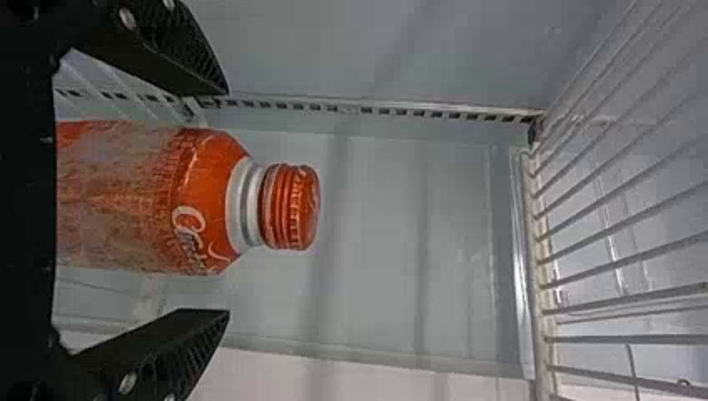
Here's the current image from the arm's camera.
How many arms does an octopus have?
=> Eight arms
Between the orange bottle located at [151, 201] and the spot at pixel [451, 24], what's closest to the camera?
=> orange bottle located at [151, 201]
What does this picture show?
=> A red-orange bottle with a screw cap lies sideways between two black gripper fingers, with a pale-walled space and white wire racks behind it.
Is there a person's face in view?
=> No, there is no face in view.
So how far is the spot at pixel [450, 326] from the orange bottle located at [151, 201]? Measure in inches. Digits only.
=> 8.7
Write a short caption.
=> A black gripper around a red-orange bottle near white wire racks.
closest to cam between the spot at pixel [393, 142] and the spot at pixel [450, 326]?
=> spot at pixel [450, 326]
